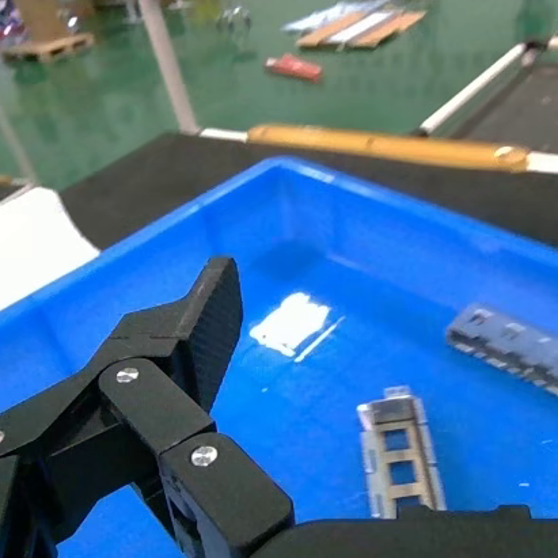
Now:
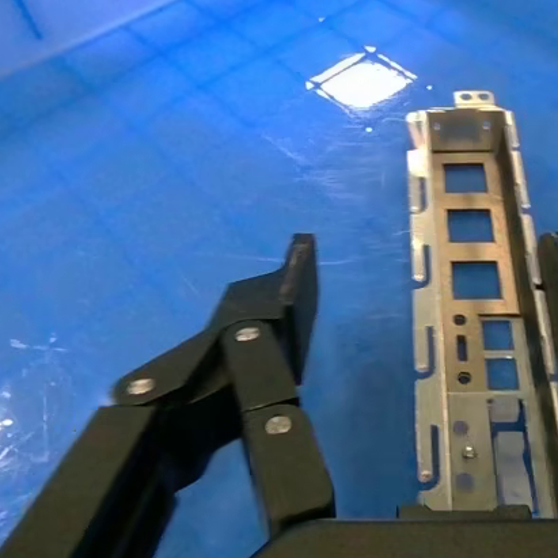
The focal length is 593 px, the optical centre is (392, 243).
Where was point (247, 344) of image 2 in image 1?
on the gripper
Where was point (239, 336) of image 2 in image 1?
on the gripper
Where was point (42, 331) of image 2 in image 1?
out of view
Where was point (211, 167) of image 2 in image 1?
hidden
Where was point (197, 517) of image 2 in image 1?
out of view
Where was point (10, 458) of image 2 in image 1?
out of view
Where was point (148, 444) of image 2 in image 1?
on the gripper
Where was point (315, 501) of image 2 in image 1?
on the gripper
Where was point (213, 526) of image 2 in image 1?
out of view
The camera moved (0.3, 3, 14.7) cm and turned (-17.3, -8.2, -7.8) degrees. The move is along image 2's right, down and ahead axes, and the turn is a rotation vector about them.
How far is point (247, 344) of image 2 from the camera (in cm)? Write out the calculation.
Same point in image 1: it moves with the camera, so can't triangulate
Depth by eye ≈ 11.4 cm
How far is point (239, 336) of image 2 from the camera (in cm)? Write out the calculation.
Same point in image 1: it moves with the camera, so can't triangulate
Depth by eye ≈ 11.7 cm
